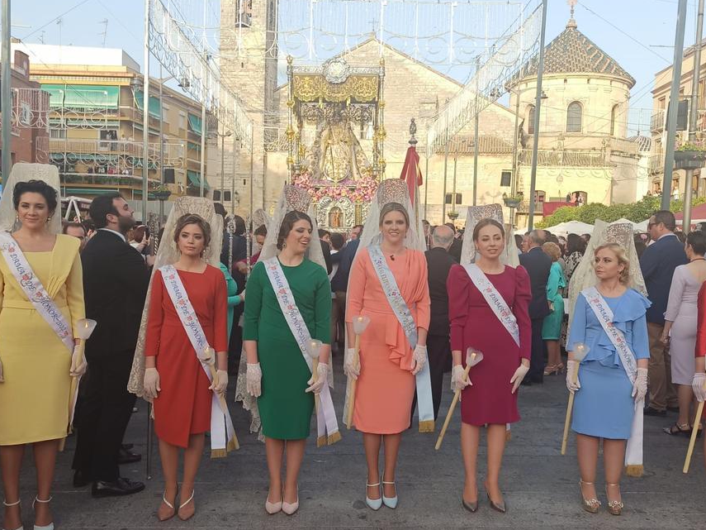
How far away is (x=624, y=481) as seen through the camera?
16.9 feet

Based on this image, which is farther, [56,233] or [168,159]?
[168,159]

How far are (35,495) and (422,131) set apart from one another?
4119 centimetres

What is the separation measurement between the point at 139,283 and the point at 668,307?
4.44 metres

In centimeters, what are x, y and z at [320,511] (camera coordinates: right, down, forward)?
(-20, 155, 449)

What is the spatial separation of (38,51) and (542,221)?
34711mm

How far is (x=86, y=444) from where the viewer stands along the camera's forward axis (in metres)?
4.88

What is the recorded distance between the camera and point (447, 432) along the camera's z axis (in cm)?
642

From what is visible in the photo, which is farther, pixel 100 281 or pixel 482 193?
pixel 482 193

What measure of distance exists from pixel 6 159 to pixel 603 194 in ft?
142

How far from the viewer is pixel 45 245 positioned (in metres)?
4.11

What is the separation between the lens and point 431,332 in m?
6.57

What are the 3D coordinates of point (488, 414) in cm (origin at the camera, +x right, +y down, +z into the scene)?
(86, 94, 447)

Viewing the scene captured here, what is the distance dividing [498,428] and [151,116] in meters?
45.1

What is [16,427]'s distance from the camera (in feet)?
13.1

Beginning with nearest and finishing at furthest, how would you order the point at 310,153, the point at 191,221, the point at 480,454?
the point at 191,221, the point at 480,454, the point at 310,153

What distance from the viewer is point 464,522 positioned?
4.35 metres

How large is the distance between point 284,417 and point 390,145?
4271cm

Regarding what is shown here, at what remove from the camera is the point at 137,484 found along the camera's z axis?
15.8ft

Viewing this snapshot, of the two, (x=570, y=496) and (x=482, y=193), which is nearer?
(x=570, y=496)

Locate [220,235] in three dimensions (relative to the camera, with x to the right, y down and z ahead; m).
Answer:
(-0.88, -0.20, 4.77)

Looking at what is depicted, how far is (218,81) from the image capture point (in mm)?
22736

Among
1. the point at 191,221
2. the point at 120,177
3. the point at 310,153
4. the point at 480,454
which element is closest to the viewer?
the point at 191,221
